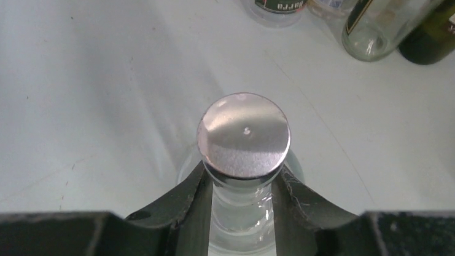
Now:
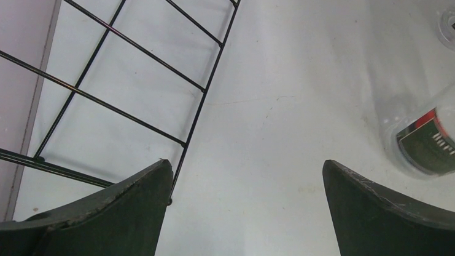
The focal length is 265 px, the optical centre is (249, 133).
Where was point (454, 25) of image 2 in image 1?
[256, 2]
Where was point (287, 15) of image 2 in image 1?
[62, 49]
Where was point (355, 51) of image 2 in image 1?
[161, 66]
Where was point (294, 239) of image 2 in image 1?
out of view
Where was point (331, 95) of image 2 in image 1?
[142, 133]
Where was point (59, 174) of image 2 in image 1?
out of view
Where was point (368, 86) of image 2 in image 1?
[186, 104]
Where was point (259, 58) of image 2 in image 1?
[34, 119]
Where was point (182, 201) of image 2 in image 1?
out of view
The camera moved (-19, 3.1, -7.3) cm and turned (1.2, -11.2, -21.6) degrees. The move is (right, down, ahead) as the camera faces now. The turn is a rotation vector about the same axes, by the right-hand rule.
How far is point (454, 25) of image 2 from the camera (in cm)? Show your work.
Same point in image 1: (256, 2)
Lens distortion: small
Without the rotation = (256, 2) rotated by (-1.2, 11.2, 21.6) degrees = (356, 25)
Shift in x = 356 − 454 = -98 px
Pixels from centre = 356 − 249 = 107 px
Depth = (focal length × move right − pixels from centre × move ahead) / shift = (265 × (-19) − 107 × (-7.3)) / (-98) = (-5035 − (-781.1)) / (-98) = -4253.9 / (-98) = 43.4 cm
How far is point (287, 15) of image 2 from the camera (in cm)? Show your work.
Same point in image 1: (62, 49)
Lens distortion: small
Without the rotation = (62, 49) rotated by (-1.2, 11.2, 21.6) degrees = (168, 15)
Shift in x = 168 − 287 = -119 px
Pixels from centre = 168 − 249 = -81 px
Depth = (focal length × move right − pixels from centre × move ahead) / shift = (265 × (-19) − (-81) × (-7.3)) / (-119) = (-5035 − 591.3) / (-119) = -5626.3 / (-119) = 47.3 cm
